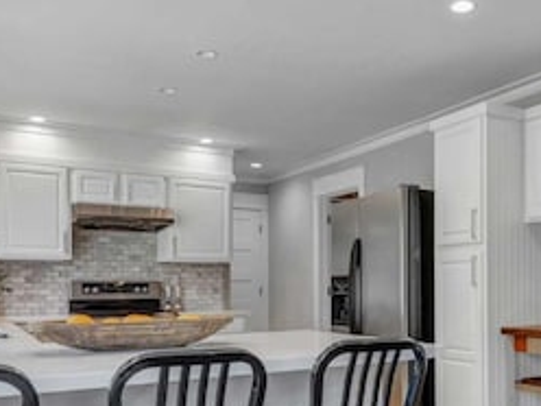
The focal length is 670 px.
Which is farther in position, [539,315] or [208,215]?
[208,215]

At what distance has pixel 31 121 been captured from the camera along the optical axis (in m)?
5.66

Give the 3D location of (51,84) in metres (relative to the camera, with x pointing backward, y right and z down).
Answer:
(-4.64, -1.38, -0.73)

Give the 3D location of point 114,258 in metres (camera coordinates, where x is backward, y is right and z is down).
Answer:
(-6.18, -1.37, 0.53)

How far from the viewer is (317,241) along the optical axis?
6.70 meters

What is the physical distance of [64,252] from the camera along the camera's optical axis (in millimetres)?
5669

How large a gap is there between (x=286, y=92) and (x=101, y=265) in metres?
2.52

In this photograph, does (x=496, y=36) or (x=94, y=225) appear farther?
(x=94, y=225)

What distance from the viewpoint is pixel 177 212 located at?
6144 millimetres

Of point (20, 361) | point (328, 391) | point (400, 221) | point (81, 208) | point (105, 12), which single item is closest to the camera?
point (20, 361)

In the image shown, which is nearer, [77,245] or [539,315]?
[539,315]

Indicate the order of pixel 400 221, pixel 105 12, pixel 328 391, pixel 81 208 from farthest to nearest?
1. pixel 81 208
2. pixel 400 221
3. pixel 105 12
4. pixel 328 391

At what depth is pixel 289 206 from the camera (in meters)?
7.34

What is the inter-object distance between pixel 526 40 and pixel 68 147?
378 centimetres

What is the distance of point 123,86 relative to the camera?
4.65 m

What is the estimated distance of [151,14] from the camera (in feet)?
11.3

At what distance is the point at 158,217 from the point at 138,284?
2.39 feet

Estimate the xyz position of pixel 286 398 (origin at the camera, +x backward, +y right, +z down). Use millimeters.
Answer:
(-2404, 64, 726)

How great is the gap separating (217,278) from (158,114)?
1775mm

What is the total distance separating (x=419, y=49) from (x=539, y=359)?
1964 millimetres

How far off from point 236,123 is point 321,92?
1.07 meters

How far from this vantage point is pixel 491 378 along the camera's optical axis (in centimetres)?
367

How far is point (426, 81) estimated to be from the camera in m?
4.31
